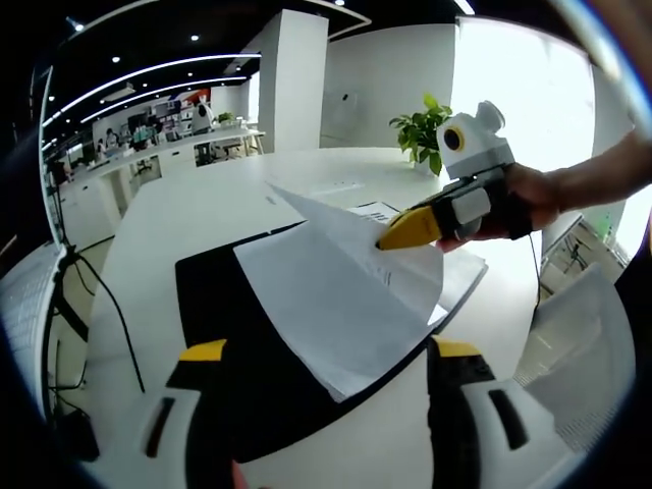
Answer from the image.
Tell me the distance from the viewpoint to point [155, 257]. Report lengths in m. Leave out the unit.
0.308
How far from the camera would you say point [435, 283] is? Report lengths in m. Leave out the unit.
0.179
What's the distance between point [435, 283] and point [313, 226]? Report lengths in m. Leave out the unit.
0.270
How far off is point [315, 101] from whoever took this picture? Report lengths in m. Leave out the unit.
2.546
